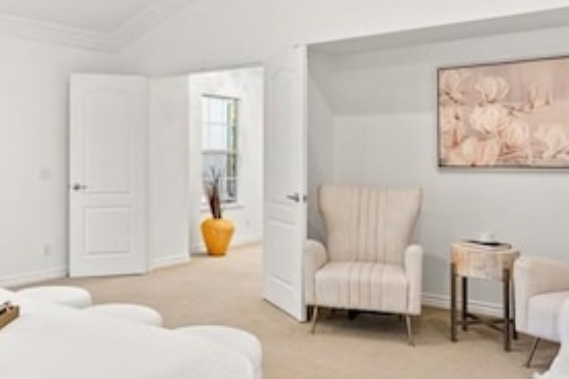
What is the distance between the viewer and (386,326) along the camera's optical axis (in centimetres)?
464

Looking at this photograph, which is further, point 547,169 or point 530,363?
point 547,169

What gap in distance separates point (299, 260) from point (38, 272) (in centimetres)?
263

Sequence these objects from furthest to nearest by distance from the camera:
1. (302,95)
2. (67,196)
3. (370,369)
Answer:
1. (67,196)
2. (302,95)
3. (370,369)

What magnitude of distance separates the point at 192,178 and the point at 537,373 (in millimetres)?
5010

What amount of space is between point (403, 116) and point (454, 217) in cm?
88

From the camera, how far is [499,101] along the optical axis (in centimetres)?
480

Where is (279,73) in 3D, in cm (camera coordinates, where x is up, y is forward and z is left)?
(91, 489, 6)

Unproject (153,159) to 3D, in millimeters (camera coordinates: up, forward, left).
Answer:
(317, 6409, 1385)

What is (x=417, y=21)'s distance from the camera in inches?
173

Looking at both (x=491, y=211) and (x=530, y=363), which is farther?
(x=491, y=211)

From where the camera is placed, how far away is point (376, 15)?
4.55 meters

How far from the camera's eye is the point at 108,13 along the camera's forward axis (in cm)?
567

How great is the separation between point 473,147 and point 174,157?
314 centimetres

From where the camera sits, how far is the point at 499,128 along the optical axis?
15.8 feet

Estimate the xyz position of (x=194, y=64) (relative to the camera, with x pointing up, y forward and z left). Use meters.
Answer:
(1.15, 5.65, 0.84)

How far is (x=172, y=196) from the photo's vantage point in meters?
6.75

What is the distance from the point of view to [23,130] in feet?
17.8

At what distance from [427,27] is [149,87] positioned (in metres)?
2.92

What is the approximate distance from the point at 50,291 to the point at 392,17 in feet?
9.64

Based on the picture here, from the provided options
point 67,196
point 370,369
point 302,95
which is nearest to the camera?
point 370,369

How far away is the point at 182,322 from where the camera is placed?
4.50 m

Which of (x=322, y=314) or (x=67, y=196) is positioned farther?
(x=67, y=196)
